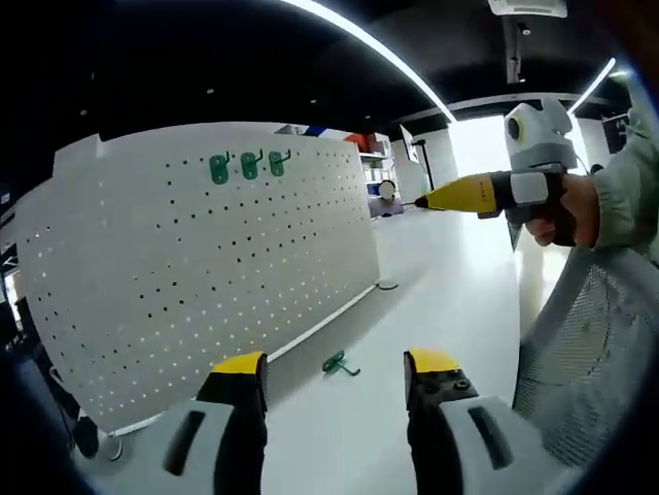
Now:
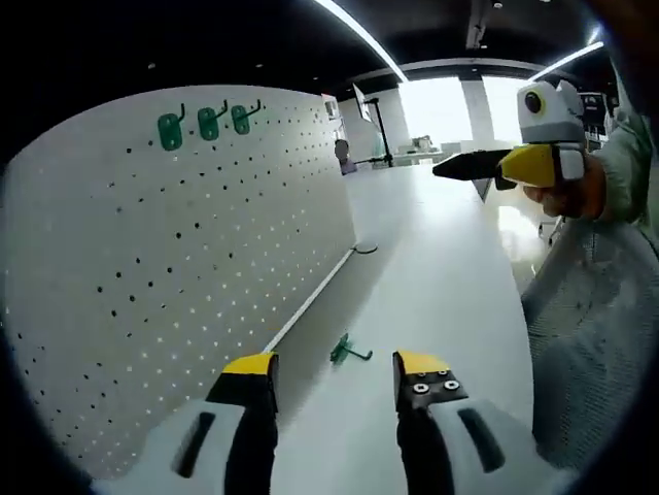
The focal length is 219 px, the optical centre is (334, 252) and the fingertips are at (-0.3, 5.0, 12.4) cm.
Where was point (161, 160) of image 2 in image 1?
[209, 190]
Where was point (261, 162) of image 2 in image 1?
[292, 200]
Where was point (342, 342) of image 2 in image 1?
[337, 356]
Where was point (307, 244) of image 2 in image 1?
[327, 273]
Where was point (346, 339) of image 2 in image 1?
[342, 356]
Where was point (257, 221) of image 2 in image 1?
[284, 248]
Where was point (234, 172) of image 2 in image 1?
[268, 206]
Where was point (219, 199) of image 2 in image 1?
[253, 226]
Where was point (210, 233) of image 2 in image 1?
[242, 253]
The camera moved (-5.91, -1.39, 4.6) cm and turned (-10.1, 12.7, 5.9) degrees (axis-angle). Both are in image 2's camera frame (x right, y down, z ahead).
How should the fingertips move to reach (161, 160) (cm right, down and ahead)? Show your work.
Match in image 1: (209, 190)
Lens distortion: too large to triangulate
Estimated depth ≈ 15.0 cm
Right of the camera ≈ -17.0 cm
Down from the camera ≈ -9.0 cm
From the fingertips = (right, down, depth) - fingertips = (-17.0, -9.0, 15.0) - (-0.3, 5.0, 12.4) = (-16.7, -14.0, 2.6) cm
Between the fingers? no
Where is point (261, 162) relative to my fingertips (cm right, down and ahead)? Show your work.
Match in image 1: (292, 200)
Lens distortion: too large to triangulate
Estimated depth ≈ 26.8 cm
Right of the camera ≈ -9.9 cm
Down from the camera ≈ -12.2 cm
From the fingertips = (right, down, depth) - fingertips = (-9.9, -12.2, 26.8) - (-0.3, 5.0, 12.4) = (-9.6, -17.2, 14.4) cm
Between the fingers? no
